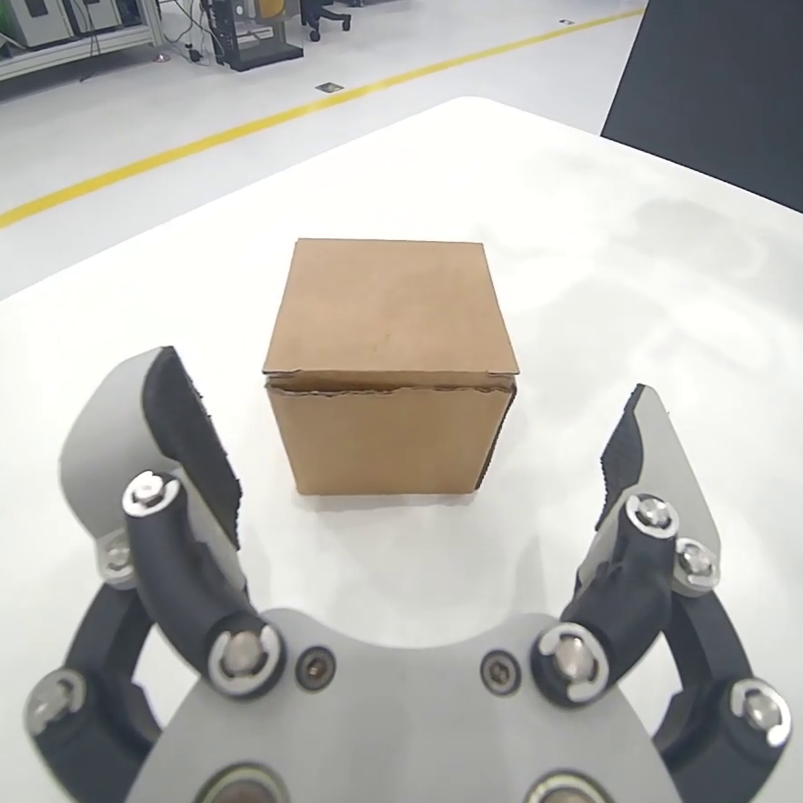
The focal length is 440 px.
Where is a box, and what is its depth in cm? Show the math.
Pixel: (390, 369)
Edges: (264, 366), (516, 366)
Apparent size = 516 - 264 = 252 px
Real size ≈ 8.0 cm
Distance = focal length * real size / apparent size = 440 * 8.0 / 252 = 14.0 cm
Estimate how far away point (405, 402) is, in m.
0.147
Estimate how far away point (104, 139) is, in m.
1.823
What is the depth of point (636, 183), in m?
0.407
